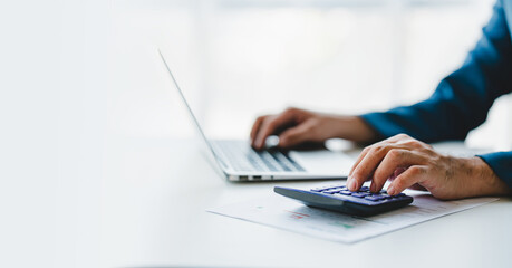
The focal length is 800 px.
> From this vantage point, how far off is the laptop keyboard? In millimetres, please.
The depth is 1202 mm.
> I'm trying to tell which is farther from the camera, the point at column 510, row 59 or the calculator keypad.
Farther: the point at column 510, row 59
> Distance of the black calculator from the lens? In millimetres, please.
Approximately 850 mm.
> From where this photo was taken, how far away is the laptop at column 270, row 158? In millimetres, please.
Close to 1210 mm.
> whether the paper document is farther from the viewer than the point at column 21, row 53
Return a boolean.
false
